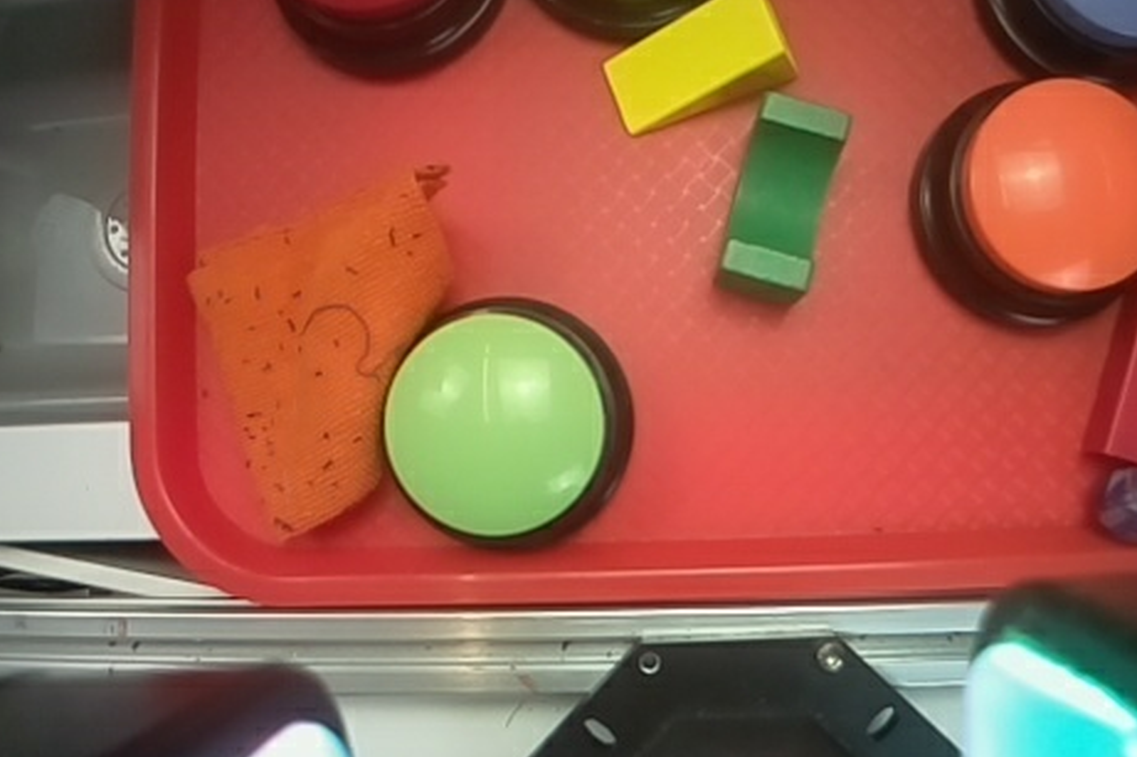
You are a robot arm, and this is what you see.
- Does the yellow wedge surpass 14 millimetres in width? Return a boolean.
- True
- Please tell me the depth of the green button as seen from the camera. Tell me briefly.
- Maybe 252 millimetres.
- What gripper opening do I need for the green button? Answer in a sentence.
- That'd be about 78 millimetres.
